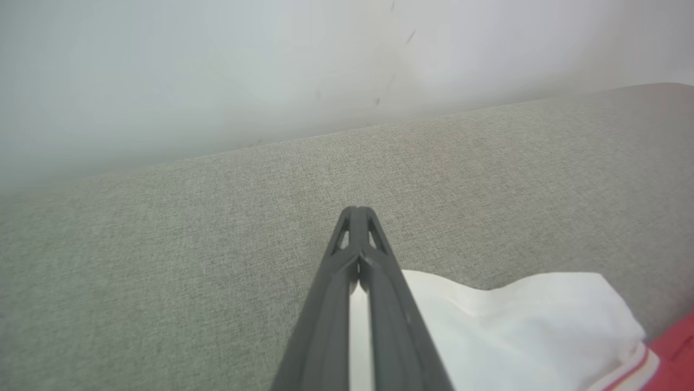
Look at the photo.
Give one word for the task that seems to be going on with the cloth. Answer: Grasping
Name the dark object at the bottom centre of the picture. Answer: gripper fingers
Range to the spot at <615, 352>, in mm? Answer: 125
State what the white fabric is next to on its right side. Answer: The white fabric is next to a red item at the right edge.
In three-dimensional space, how far apart are the point at <514, 325> and the pale wall at <217, 65>, in mm? Answer: 319
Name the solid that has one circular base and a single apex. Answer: a cone
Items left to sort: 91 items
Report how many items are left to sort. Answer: 91 items
Ranking the point at <514, 325> and the pale wall at <217, 65> by distance from the camera, which comes out farther? Answer: pale wall
